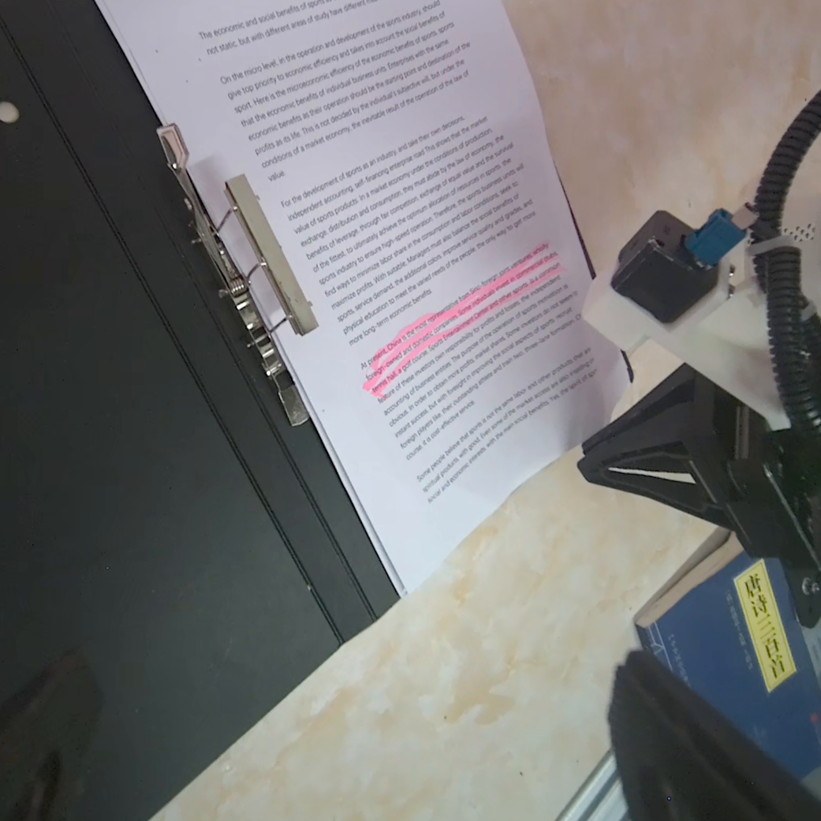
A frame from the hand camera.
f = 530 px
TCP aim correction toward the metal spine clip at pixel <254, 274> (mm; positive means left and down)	[+43, -16]
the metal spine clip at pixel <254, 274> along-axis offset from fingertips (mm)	182
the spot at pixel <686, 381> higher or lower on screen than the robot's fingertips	higher
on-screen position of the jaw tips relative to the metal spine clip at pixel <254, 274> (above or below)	below
